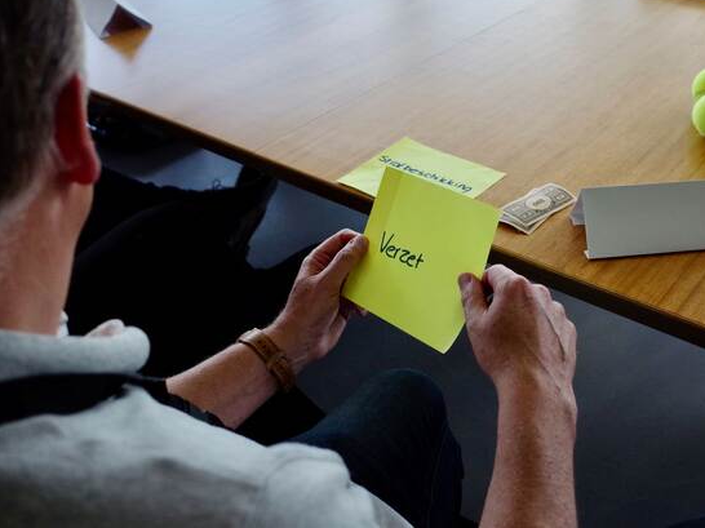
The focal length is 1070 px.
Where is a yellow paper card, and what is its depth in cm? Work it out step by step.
Pixel: (421, 257)
Opposite edges: (407, 332), (434, 185)
Size in the image = √((434 − 407)² + (332 − 185)²) = 149 px
Physical size ≈ 16.3 cm
Depth = focal length × physical size ÷ size in the image = 1070 × 16.3 ÷ 149 = 117.1 cm
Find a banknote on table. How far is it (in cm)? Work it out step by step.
Pixel: (536, 207)
Opposite edges: (500, 221), (568, 191)
Size in the image = √((568 − 500)² + (221 − 191)²) = 74 px
Physical size ≈ 8.7 cm
Depth = focal length × physical size ÷ size in the image = 1070 × 8.7 ÷ 74 = 125.8 cm
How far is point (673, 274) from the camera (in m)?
1.153
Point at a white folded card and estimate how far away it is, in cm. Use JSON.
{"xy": [703, 214], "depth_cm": 118.8}
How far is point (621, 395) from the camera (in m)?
1.816
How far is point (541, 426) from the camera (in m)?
1.034
